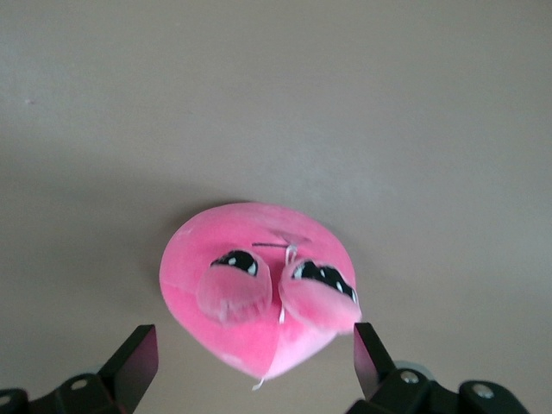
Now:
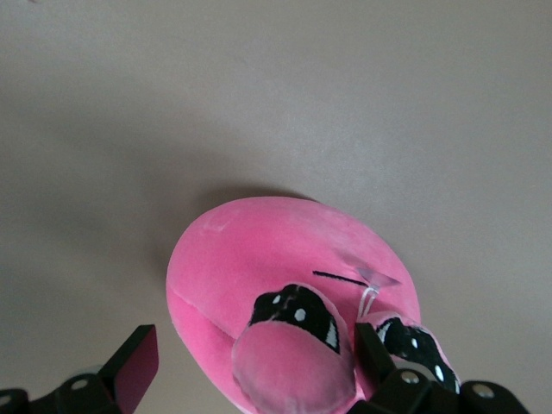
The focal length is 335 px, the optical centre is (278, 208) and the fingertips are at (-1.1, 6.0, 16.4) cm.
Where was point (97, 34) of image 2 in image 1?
[81, 115]
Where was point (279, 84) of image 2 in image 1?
[221, 123]
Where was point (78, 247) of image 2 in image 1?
[89, 277]
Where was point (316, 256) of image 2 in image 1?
[254, 234]
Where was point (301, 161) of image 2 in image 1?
[249, 177]
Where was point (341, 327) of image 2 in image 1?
[261, 265]
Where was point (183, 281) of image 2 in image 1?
[168, 272]
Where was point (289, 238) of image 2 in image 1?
[234, 226]
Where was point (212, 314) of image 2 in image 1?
[189, 286]
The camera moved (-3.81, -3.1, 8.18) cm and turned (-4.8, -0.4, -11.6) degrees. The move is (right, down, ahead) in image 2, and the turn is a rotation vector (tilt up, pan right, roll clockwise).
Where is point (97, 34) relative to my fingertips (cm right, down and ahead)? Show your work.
Match in image 1: (81, 115)
Lens distortion: small
Corrected for the turn = (81, 115) rotated by (4.8, 0.4, 11.6) degrees = (104, 45)
Parallax in y = 45 - 34 = 11 px
Pixels from centre = 45 - 208 = -163 px
Depth = (focal length × move down - pixels from centre × move ahead) / parallax = (335 × (-3.1) - (-163) × 8.18) / 11 = (-1038.5 - (-1333.34)) / 11 = 294.84 / 11 = 26.8 cm
Right of the camera ≈ -14.6 cm
Down from the camera ≈ -14.1 cm
Offset = (right, down, depth) - fingertips = (-14.6, -14.1, 26.8) - (-1.1, 6.0, 16.4) = (-13.5, -20.1, 10.4) cm
If I closed now, would that point be between the fingertips? no
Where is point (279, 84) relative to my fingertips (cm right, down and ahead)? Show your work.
Match in image 1: (221, 123)
Lens distortion: small
Corrected for the turn = (221, 123) rotated by (4.8, 0.4, 11.6) degrees = (243, 83)
Parallax in x = 243 - 279 = -36 px
Pixels from centre = 243 - 278 = -35 px
Depth = (focal length × move right - pixels from centre × move ahead) / parallax = (335 × (-3.81) - (-35) × 8.18) / (-36) = (-1276.35 - (-286.3)) / (-36) = -990.05 / (-36) = 27.5 cm
Right of the camera = (x - centre x) × depth / focal length = (279 - 278) × 27.5 / 335 = 0.1 cm
Down from the camera = (y - centre y) × depth / focal length = (84 - 208) × 27.5 / 335 = -10.2 cm
Offset = (right, down, depth) - fingertips = (0.1, -10.2, 27.5) - (-1.1, 6.0, 16.4) = (1.2, -16.2, 11.1) cm
If I closed now, would that point be between the fingertips? no
